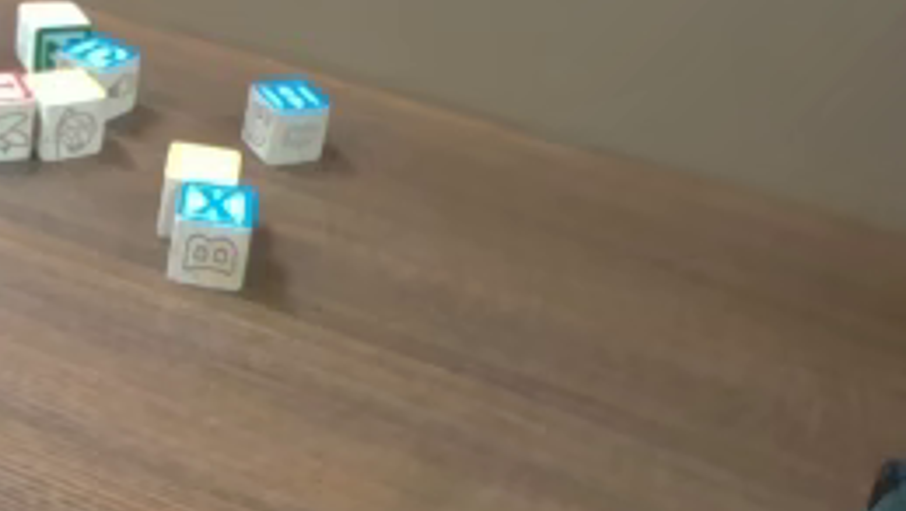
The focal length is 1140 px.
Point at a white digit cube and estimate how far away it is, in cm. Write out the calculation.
Position in the image: (218, 208)
Edge pixels: (206, 284), (218, 186)
Size in the image = √((218 - 206)² + (284 - 186)²) = 99 px
Physical size ≈ 3.8 cm
Distance = focal length · physical size / size in the image = 1140 · 3.8 / 99 = 43.8 cm
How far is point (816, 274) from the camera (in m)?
0.541
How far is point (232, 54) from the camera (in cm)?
65.7
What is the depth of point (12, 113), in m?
0.496
